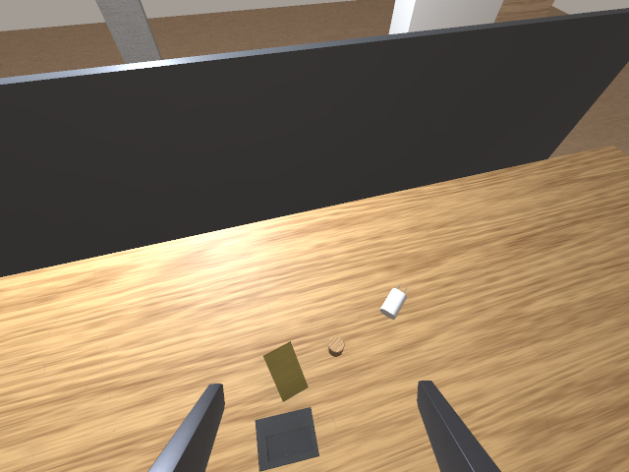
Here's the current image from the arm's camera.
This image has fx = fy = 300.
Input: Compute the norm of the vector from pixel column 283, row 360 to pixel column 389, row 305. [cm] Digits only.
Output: 20
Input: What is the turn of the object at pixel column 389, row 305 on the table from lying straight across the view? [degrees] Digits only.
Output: 55
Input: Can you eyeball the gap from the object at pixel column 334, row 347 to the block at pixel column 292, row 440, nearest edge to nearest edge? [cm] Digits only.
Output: 8
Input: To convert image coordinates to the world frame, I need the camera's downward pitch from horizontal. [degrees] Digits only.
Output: 55
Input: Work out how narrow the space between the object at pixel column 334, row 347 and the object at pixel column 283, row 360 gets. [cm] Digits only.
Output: 5
